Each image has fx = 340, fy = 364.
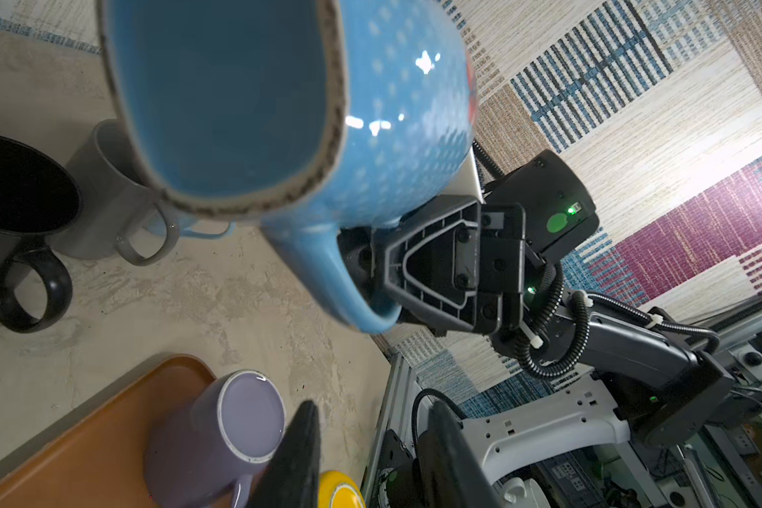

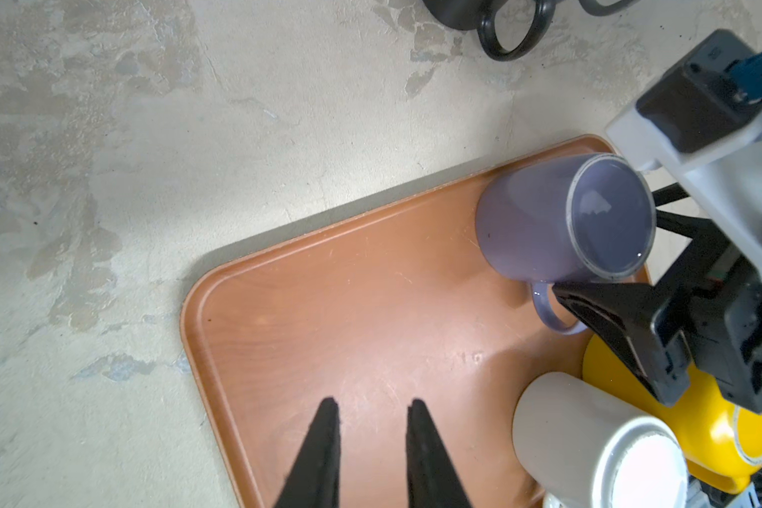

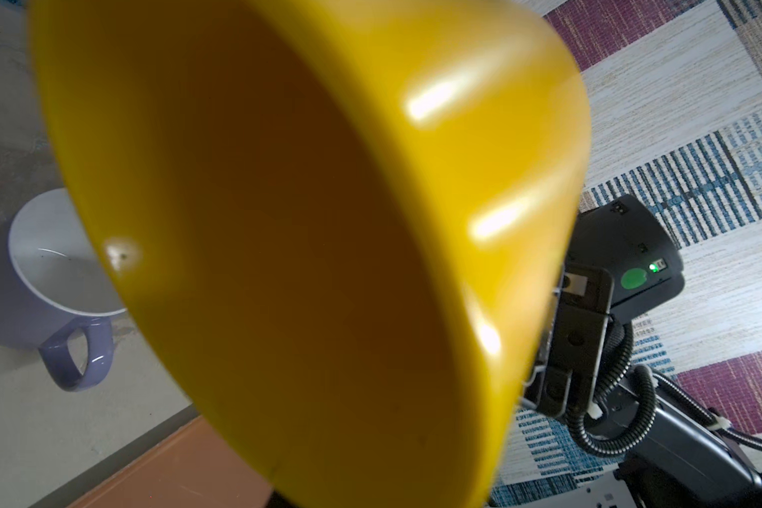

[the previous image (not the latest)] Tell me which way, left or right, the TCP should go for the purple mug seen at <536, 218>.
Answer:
Right, I think.
